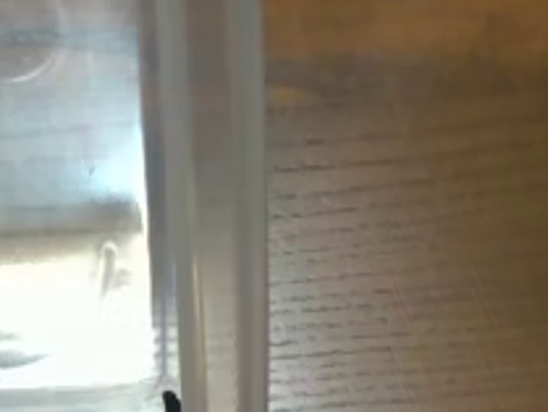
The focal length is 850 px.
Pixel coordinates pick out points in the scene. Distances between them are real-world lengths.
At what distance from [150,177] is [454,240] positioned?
6.8 centimetres

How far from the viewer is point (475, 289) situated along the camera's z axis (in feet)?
0.645

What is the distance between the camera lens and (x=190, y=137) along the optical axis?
0.574 feet

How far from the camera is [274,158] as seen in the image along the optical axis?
179 mm

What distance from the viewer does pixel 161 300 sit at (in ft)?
0.619

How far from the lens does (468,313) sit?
0.653ft

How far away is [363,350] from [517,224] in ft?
0.148

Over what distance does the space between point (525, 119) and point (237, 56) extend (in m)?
0.062

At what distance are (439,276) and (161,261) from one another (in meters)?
0.062

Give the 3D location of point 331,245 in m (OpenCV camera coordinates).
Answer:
(0.012, 0.009, 0.189)

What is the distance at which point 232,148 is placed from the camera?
17.7 cm

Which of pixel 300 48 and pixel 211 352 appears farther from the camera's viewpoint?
pixel 211 352

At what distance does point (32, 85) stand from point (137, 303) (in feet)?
0.175

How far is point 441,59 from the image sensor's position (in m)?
0.175

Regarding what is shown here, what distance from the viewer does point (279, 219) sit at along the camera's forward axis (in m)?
0.185

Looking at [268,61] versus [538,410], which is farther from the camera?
[538,410]

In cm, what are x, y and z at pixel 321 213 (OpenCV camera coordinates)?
(1.0, 0.2, 18.5)

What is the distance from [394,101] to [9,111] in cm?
7.9

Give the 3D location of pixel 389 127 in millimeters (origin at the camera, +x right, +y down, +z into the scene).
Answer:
(24, -16, 179)

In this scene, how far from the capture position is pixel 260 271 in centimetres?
18.8
